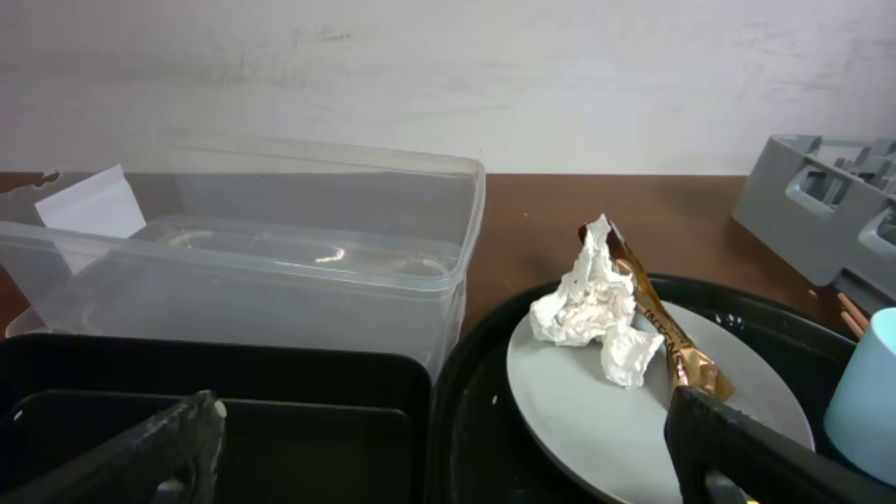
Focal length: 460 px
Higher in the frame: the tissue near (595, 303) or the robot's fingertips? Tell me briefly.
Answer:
The tissue near (595, 303) is higher in the frame.
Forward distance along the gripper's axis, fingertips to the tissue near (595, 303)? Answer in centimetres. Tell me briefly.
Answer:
21 cm forward.
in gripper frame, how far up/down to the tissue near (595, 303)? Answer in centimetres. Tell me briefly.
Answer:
Shift 10 cm down.
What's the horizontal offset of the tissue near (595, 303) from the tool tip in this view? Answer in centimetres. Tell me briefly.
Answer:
About 10 cm to the right.
